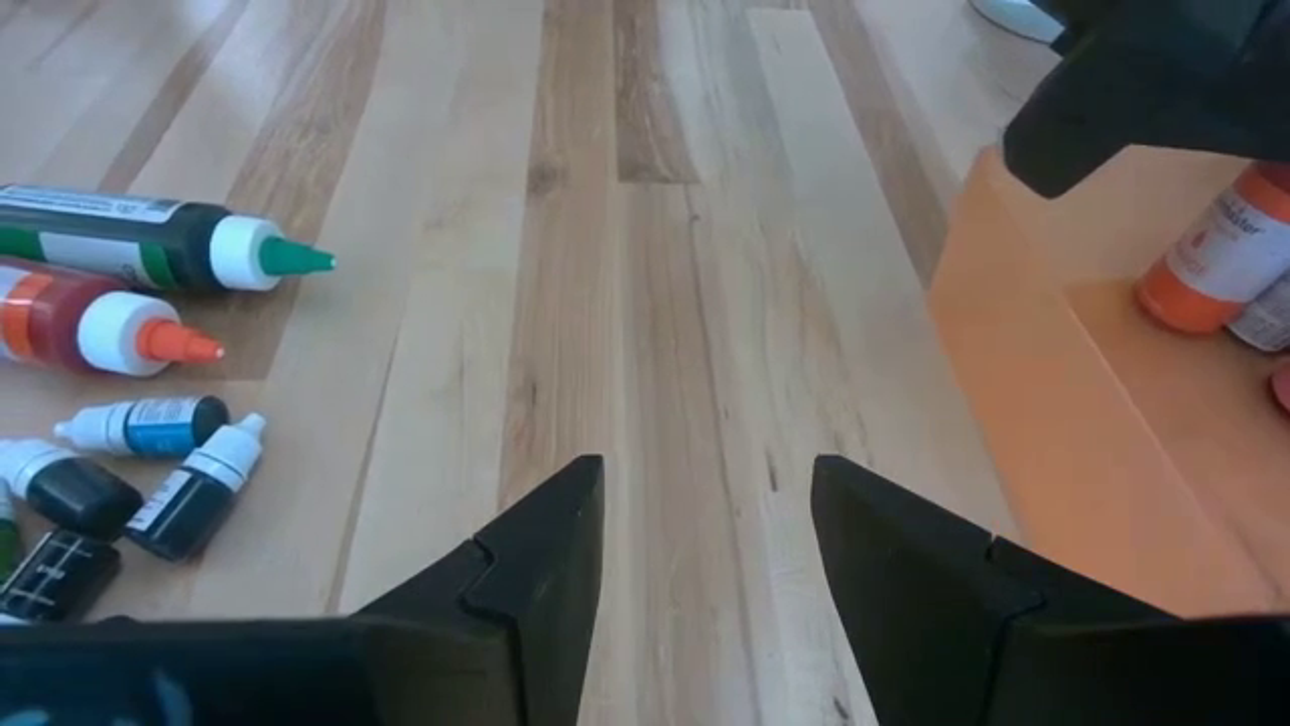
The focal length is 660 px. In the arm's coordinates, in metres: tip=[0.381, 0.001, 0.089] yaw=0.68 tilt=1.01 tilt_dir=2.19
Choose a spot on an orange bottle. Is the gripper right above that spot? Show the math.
Orange bottle: at (1224, 263)
Spot straight below the gripper: (652, 646)
Gap right in the image: about 0.222 m
Gap up in the image: about 0.138 m
Image right, in the arm's axes = (cos(yaw), sin(yaw)) = (cos(0.68), sin(0.68)) = (0.778, 0.629)
Image up, in the arm's axes = (-sin(yaw), cos(yaw)) = (-0.629, 0.778)
Move = gap right * image right + gap up * image up = 0.222 * (0.778, 0.629) + 0.138 * (-0.629, 0.778) = (0.086, 0.247) m
Target = tip + move = (0.381, 0.001) + (0.086, 0.247) = (0.467, 0.248) m
Distance to move = sqrt(0.086^2 + 0.247^2) = 0.262 m
Lined up (within 0.02 m)? 0.262 >= 0.02, so no
